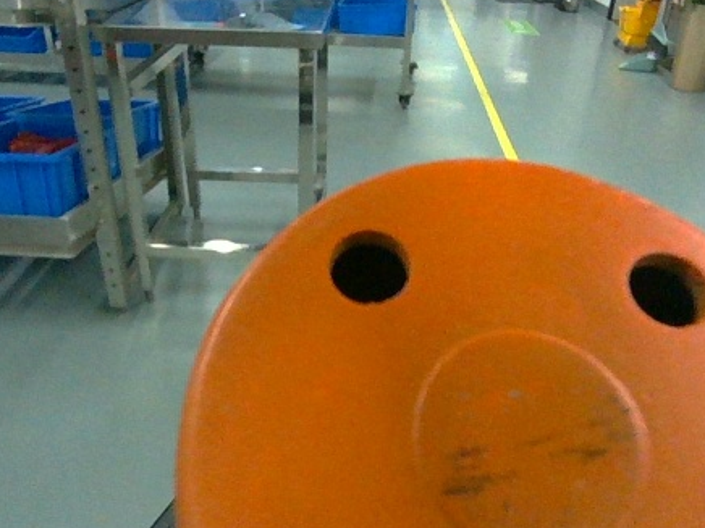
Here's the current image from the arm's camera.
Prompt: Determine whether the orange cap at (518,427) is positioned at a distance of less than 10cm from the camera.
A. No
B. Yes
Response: B

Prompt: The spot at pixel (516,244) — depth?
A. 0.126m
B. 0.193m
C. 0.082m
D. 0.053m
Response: C

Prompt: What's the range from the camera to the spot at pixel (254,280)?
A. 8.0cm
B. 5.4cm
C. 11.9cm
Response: A

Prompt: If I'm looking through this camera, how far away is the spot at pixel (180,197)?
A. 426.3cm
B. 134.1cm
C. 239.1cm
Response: C

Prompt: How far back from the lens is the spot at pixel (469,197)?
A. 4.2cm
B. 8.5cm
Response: B

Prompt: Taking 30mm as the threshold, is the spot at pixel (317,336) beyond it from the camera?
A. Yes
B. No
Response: A

